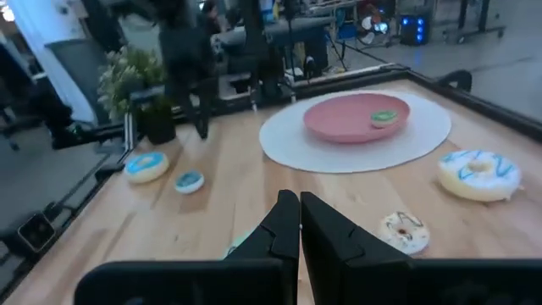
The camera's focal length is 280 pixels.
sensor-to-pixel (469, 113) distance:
50 centimetres
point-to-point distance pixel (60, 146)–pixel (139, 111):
37 centimetres
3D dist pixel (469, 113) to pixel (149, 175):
60 centimetres
